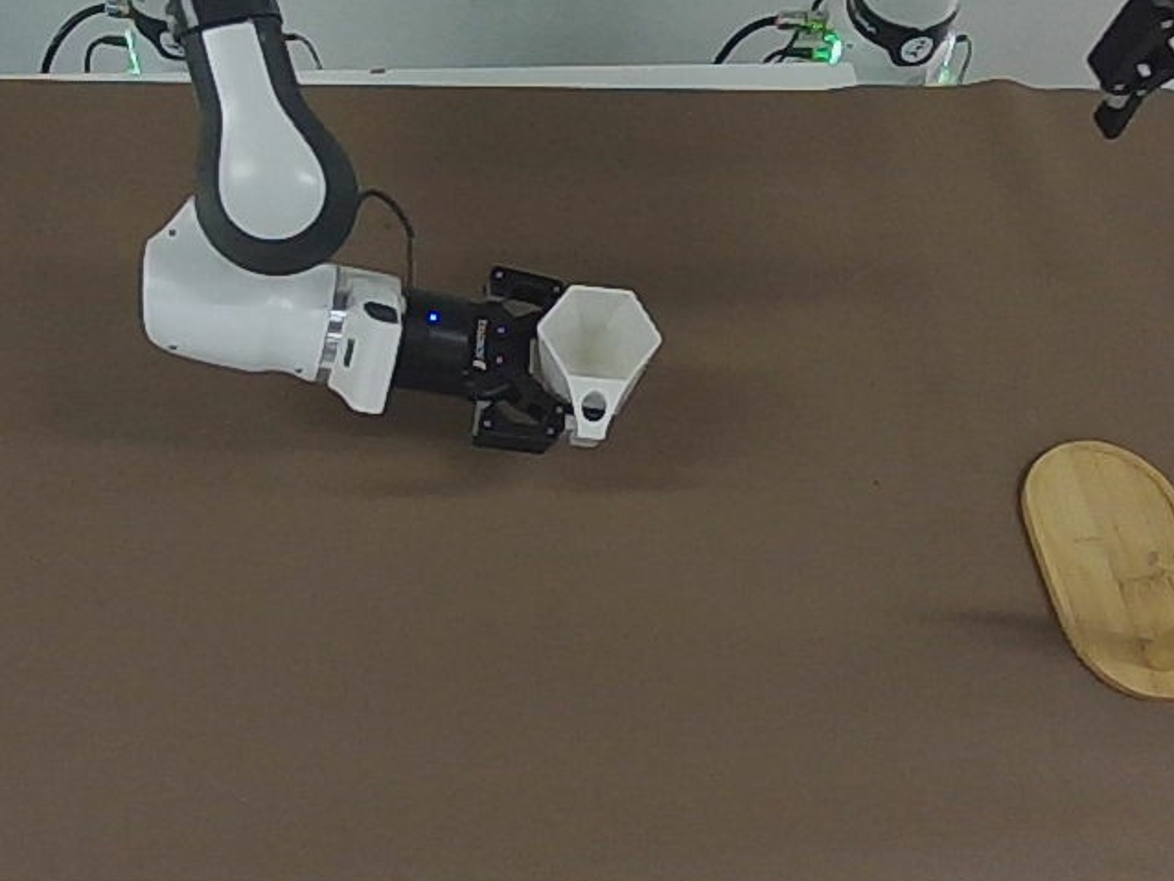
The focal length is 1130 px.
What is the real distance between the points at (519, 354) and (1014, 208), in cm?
59.7
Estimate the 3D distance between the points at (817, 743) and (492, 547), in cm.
29.0
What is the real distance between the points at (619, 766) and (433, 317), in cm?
35.8
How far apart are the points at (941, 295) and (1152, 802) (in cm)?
45.7
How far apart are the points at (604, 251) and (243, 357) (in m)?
0.44
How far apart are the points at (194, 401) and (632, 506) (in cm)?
39.7
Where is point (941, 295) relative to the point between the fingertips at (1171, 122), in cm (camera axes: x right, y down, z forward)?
-1.4, 10.7, 36.4
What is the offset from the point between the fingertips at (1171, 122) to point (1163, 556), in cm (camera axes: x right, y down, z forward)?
11.3, 32.3, 21.1
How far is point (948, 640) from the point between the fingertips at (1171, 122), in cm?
42.6
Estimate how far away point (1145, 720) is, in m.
0.86
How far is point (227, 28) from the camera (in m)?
0.69
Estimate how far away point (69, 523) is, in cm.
93.4
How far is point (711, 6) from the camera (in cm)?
195.1
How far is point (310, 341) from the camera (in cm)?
77.9
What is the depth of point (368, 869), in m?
0.79
